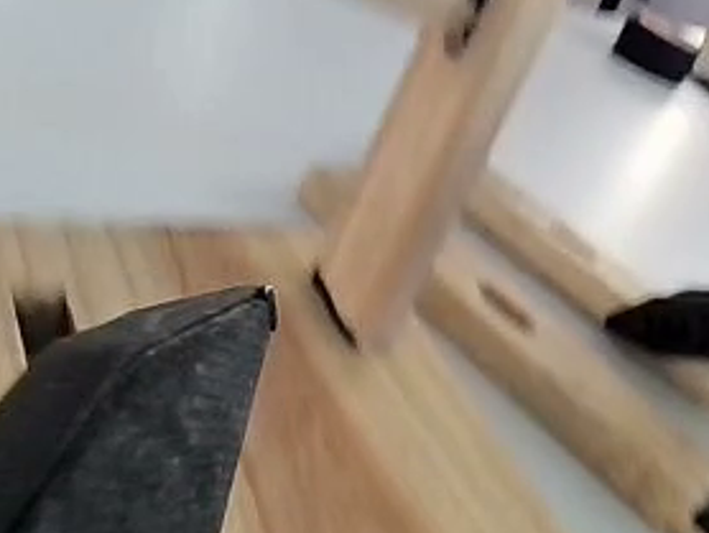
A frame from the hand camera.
Q: From this vantage point, how far off is the spot at (373,266)? In inches, please.
A: Roughly 10 inches
Q: From the camera, how far is the spot at (419,406)? In inches, please.
A: Roughly 10 inches
Q: What's farther from the viewpoint: the spot at (36,391) or the spot at (363,195)?
A: The spot at (363,195)
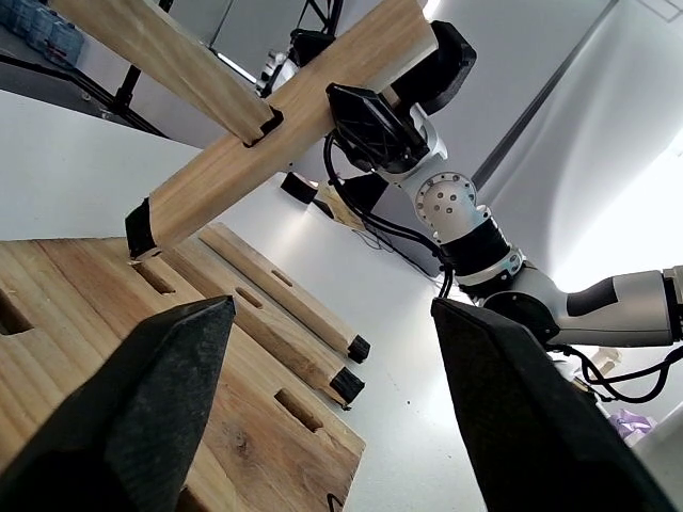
Q: From this vantage point, how far off is the spot at (392,133)? In inches, please.
A: Roughly 8 inches
Q: From the camera, how far is the spot at (461,379)? In inches, please.
A: Roughly 3 inches
Q: What's farther from the viewpoint: the spot at (340,429) or the spot at (552,328)?
A: The spot at (552,328)
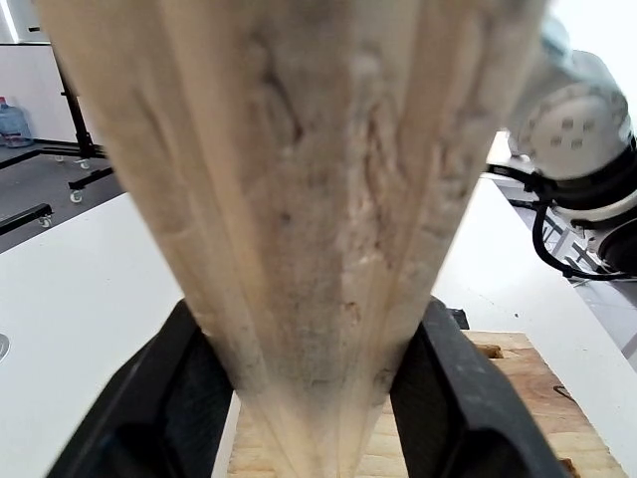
Q: From this vantage point, how far off is the spot at (94,300)? In inches, please.
A: Roughly 11 inches
Q: From the camera, how far is the spot at (35,446)? In inches, please.
A: Roughly 7 inches
Q: What's farther from the viewpoint: the spot at (346,270) or the spot at (614,415)?
A: The spot at (614,415)
